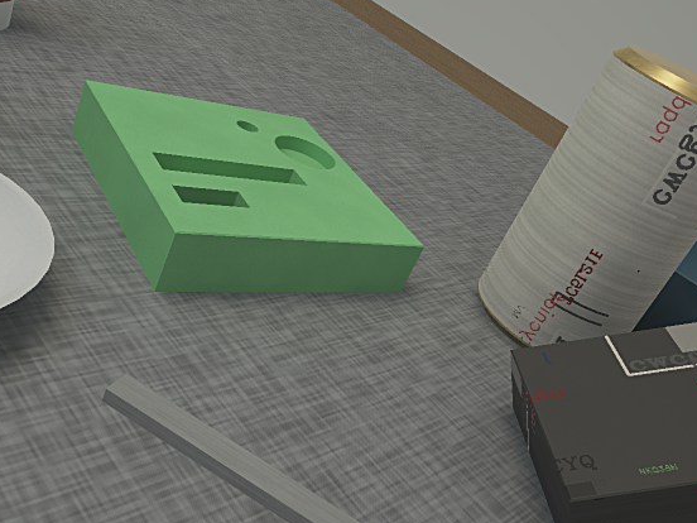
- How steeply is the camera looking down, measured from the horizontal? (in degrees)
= 27
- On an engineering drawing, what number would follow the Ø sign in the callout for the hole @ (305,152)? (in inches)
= 1.1
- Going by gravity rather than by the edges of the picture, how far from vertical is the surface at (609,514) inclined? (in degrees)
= 0
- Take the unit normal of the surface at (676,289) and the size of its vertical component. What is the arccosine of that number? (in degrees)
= 86
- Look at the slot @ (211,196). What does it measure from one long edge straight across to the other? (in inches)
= 0.4
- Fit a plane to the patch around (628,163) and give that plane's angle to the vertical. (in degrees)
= 0
